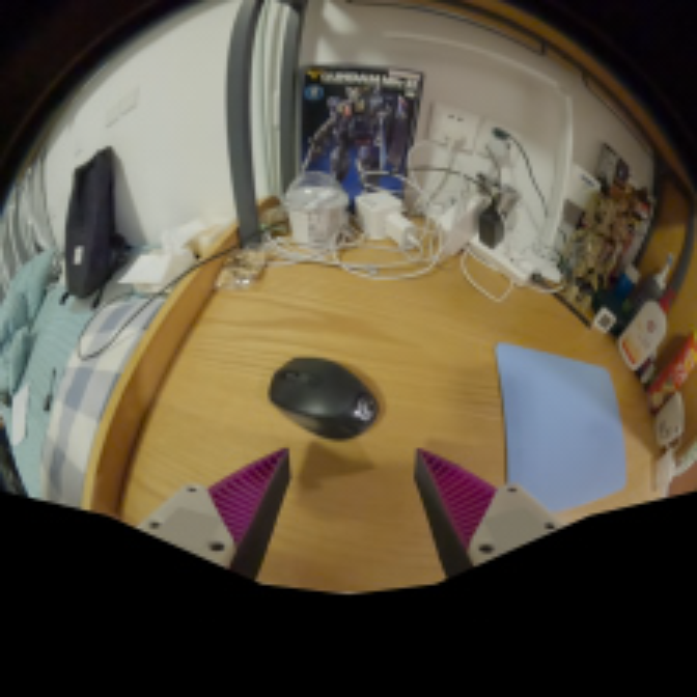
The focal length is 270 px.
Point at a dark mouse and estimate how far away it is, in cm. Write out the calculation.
Position in the image: (322, 396)
Endpoints: (290, 364), (360, 435)
Size in pixels = sqrt((360 - 290)^2 + (435 - 364)^2) = 100 px
Real size ≈ 8.8 cm
Distance = focal length * real size / size in pixels = 270 * 8.8 / 100 = 23.8 cm
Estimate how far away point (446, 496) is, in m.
0.103
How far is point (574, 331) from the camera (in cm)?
34.0
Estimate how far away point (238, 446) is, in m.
0.220
